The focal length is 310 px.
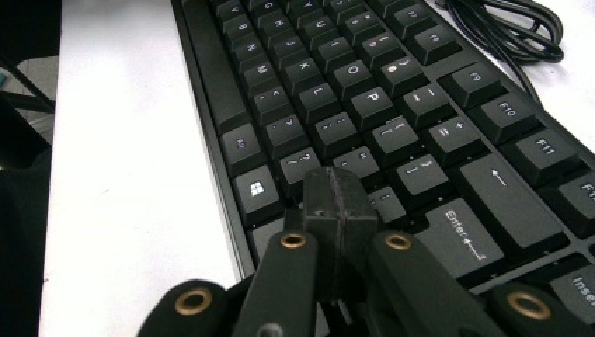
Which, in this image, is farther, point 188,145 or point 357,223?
point 188,145

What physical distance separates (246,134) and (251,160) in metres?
0.01

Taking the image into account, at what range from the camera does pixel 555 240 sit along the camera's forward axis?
0.300 ft

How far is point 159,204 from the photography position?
14.5 cm

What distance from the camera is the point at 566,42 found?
0.493ft

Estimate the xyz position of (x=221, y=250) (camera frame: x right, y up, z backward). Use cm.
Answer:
(-3.2, -3.4, -12.6)

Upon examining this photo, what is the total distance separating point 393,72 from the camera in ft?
0.44

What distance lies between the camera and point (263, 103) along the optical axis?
14.0 centimetres

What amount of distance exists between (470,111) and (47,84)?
1604 mm

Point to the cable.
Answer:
[511, 27]

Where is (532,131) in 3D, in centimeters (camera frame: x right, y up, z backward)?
(8.6, 1.4, -11.1)

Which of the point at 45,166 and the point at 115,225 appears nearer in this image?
the point at 115,225

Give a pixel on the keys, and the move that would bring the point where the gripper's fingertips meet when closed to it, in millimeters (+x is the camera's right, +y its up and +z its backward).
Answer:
[364, 90], offset (21, 41, -24)

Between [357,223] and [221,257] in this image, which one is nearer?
[357,223]

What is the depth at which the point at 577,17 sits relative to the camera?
0.16 meters

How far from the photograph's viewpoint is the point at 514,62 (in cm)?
13.9

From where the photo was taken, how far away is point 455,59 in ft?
0.44

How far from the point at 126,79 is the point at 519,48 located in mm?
222

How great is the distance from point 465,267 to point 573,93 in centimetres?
10.5
